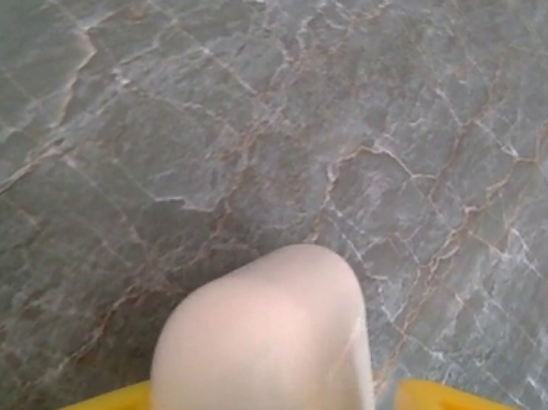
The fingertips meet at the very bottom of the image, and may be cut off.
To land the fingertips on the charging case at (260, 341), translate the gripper 0.1 in left, 1.0 in up and 0.5 in back.
